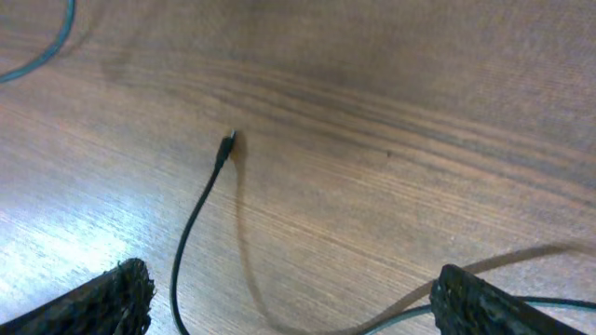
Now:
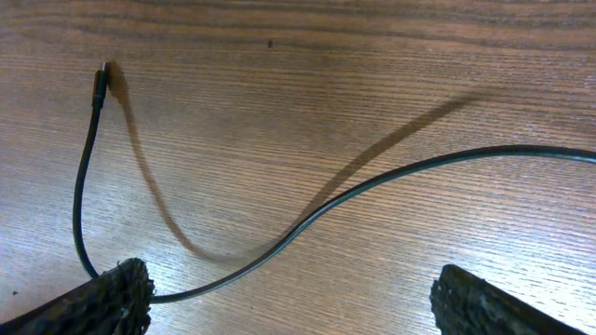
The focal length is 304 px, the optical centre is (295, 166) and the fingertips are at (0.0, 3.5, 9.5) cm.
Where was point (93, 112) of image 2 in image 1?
[215, 170]
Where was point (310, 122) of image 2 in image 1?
[413, 229]
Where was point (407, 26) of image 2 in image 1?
[518, 172]
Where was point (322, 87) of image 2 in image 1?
[430, 202]
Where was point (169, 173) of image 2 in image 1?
[264, 239]
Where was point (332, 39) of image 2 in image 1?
[448, 165]
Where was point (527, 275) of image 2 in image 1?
out of view
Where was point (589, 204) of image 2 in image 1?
out of view
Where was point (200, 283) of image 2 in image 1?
out of view
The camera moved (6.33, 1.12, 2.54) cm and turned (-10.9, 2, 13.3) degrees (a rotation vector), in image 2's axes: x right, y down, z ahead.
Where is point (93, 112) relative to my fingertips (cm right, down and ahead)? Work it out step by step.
Match in image 1: (215, 170)
Lens distortion: small
With the camera's turn undone = (215, 170) rotated by (10.9, -2, -13.3) degrees = (199, 132)
Parallax in x = 199 - 93 = 106 px
Pixels from centre = 199 - 295 = -96 px
Depth = (focal length * move right - pixels from centre * move ahead) / parallax = (304 * 6.33 - (-96) * 2.54) / 106 = (1924.32 - (-243.84)) / 106 = 2168.16 / 106 = 20.5 cm
Right of the camera ~ -13.8 cm
Down from the camera ~ -3.7 cm
Offset = (right, down, depth) - fingertips = (-13.8, -3.7, 20.5) - (0.0, 3.5, 9.5) = (-13.8, -7.2, 11.0) cm
Would the fingertips close on that exact spot? no
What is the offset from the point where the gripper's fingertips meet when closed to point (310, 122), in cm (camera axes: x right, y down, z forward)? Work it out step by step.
Match in image 1: (413, 229)
Lens distortion: small
With the camera's turn undone = (413, 229) rotated by (10.9, -2, -13.3) degrees = (404, 144)
Parallax in x = 404 - 310 = 94 px
Pixels from centre = 404 - 295 = 109 px
Depth = (focal length * move right - pixels from centre * move ahead) / parallax = (304 * 6.33 - 109 * 2.54) / 94 = (1924.32 - 276.86) / 94 = 1647.46 / 94 = 17.5 cm
Right of the camera = (x - centre x) * depth / focal length = (310 - 295) * 17.5 / 304 = 0.9 cm
Down from the camera = (y - centre y) * depth / focal length = (122 - 166) * 17.5 / 304 = -2.5 cm
Offset = (right, down, depth) - fingertips = (0.9, -2.5, 17.5) - (0.0, 3.5, 9.5) = (0.9, -6.0, 8.0) cm
Would the fingertips close on that exact spot? no
